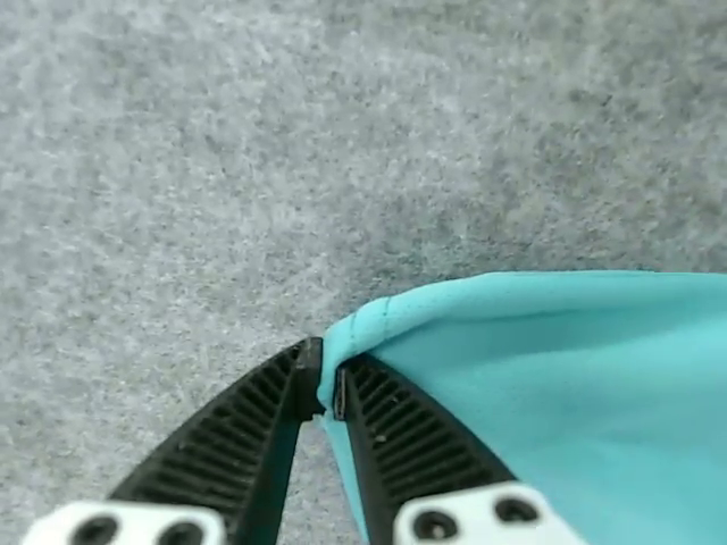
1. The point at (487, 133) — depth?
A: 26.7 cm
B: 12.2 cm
B: 12.2 cm
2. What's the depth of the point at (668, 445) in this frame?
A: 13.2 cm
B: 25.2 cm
A: 13.2 cm
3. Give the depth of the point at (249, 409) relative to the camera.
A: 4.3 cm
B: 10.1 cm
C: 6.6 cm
B: 10.1 cm
